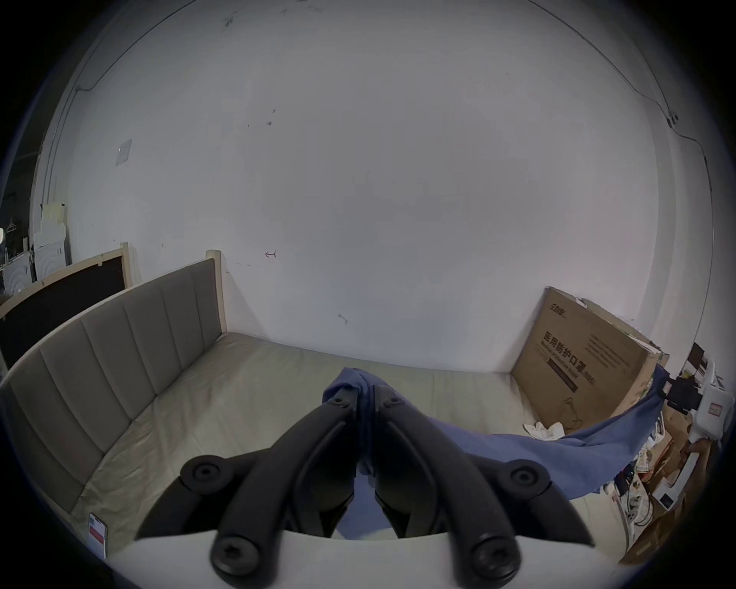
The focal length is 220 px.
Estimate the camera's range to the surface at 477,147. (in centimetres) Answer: Around 64.0 centimetres.
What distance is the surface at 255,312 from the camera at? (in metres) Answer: Around 0.916 metres.
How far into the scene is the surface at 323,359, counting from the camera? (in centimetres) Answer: Around 89.0 centimetres.
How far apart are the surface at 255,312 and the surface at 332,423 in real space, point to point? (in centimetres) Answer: Around 98.3 centimetres.
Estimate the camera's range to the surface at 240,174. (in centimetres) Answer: Around 70.8 centimetres.
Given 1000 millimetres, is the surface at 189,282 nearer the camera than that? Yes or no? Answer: Yes.
